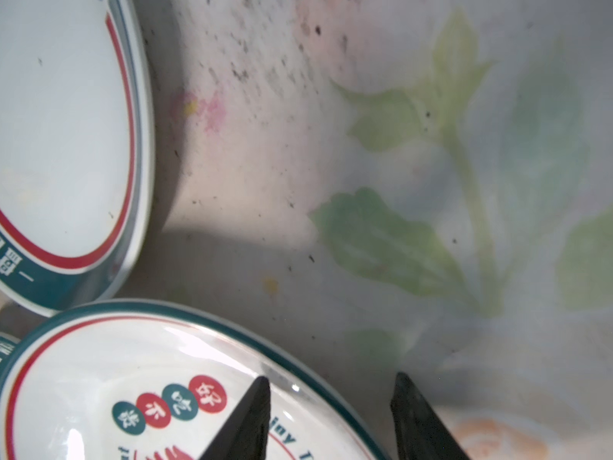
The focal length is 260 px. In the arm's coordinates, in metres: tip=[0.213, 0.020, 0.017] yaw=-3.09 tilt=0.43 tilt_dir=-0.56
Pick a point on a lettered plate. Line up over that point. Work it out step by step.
Lettered plate: at (53, 136)
Spot straight below the gripper: (324, 385)
Error right in the picture ≈ -0.141 m
Error up in the picture ≈ 0.087 m
Picture right, in the arm's axes = (cos(yaw), sin(yaw)) = (cos(-3.09), sin(-3.09)) = (-0.999, -0.052)
Picture up, in the arm's axes = (-sin(yaw), cos(yaw)) = (0.052, -0.999)
Move = error right * picture right + error up * picture up = -0.141 * (-0.999, -0.052) + 0.087 * (0.052, -0.999) = (0.145, -0.080) m
Target = tip + move = (0.213, 0.020) + (0.145, -0.080) = (0.358, -0.060) m
Distance to move = sqrt(0.145^2 + (-0.080)^2) = 0.166 m
Lined up before the move (within 0.02 m)? 0.166 >= 0.02, so no
